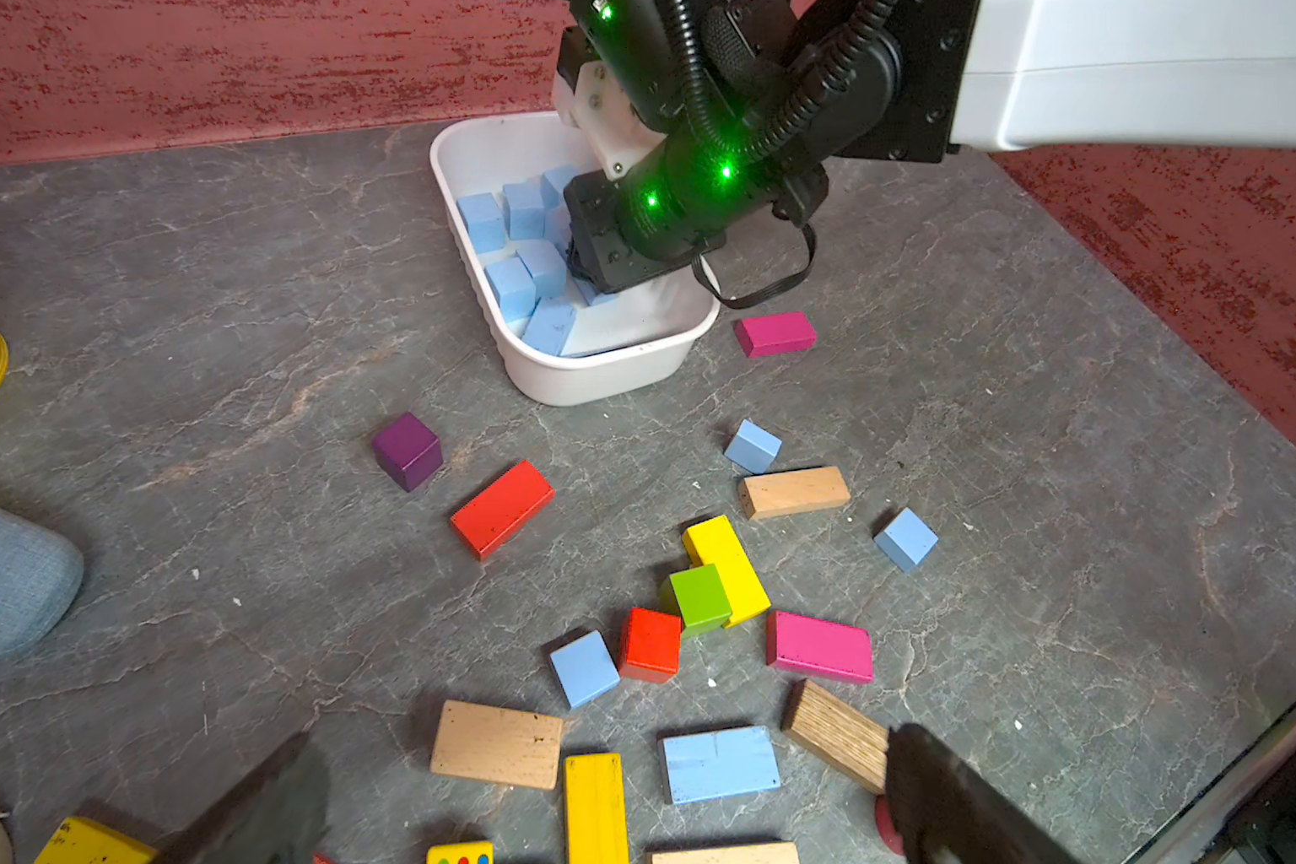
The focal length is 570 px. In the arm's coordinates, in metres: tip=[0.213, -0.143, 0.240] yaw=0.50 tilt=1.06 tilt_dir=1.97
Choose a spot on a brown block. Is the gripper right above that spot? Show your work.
Brown block: at (498, 746)
Spot straight below the gripper: (533, 809)
Offset right in the picture ~ -0.019 m
Offset up in the picture ~ 0.023 m
Picture right, in the arm's axes = (cos(yaw), sin(yaw)) = (cos(0.50), sin(0.50)) = (0.878, 0.479)
Picture up, in the arm's axes = (-sin(yaw), cos(yaw)) = (-0.479, 0.878)
Move = offset right * picture right + offset up * picture up = -0.019 * (0.878, 0.479) + 0.023 * (-0.479, 0.878) = (-0.028, 0.011) m
Goal = tip + move = (0.213, -0.143) + (-0.028, 0.011) = (0.185, -0.132) m
Distance to move = sqrt((-0.028)**2 + 0.011**2) = 0.030 m
Lined up (within 0.02 m)? 0.030 >= 0.02, so no
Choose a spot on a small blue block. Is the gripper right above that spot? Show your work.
Small blue block: at (717, 764)
Spot straight below the gripper: (533, 809)
Offset right in the picture ~ 0.095 m
Offset up in the picture ~ 0.019 m
Picture right, in the arm's axes = (cos(yaw), sin(yaw)) = (cos(0.50), sin(0.50)) = (0.878, 0.479)
Picture up, in the arm's axes = (-sin(yaw), cos(yaw)) = (-0.479, 0.878)
Move = offset right * picture right + offset up * picture up = 0.095 * (0.878, 0.479) + 0.019 * (-0.479, 0.878) = (0.074, 0.062) m
Goal = tip + move = (0.213, -0.143) + (0.074, 0.062) = (0.287, -0.081) m
Distance to move = sqrt(0.074**2 + 0.062**2) = 0.097 m
Lined up (within 0.02 m)? 0.097 >= 0.02, so no
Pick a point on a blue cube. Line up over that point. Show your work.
Blue cube: at (903, 538)
Spot straight below the gripper: (533, 809)
Offset right in the picture ~ 0.242 m
Offset up in the picture ~ 0.146 m
Picture right, in the arm's axes = (cos(yaw), sin(yaw)) = (cos(0.50), sin(0.50)) = (0.878, 0.479)
Picture up, in the arm's axes = (-sin(yaw), cos(yaw)) = (-0.479, 0.878)
Move = offset right * picture right + offset up * picture up = 0.242 * (0.878, 0.479) + 0.146 * (-0.479, 0.878) = (0.143, 0.244) m
Goal = tip + move = (0.213, -0.143) + (0.143, 0.244) = (0.356, 0.101) m
Distance to move = sqrt(0.143**2 + 0.244**2) = 0.283 m
Lined up to begin with (within 0.02 m)? 0.283 >= 0.02, so no
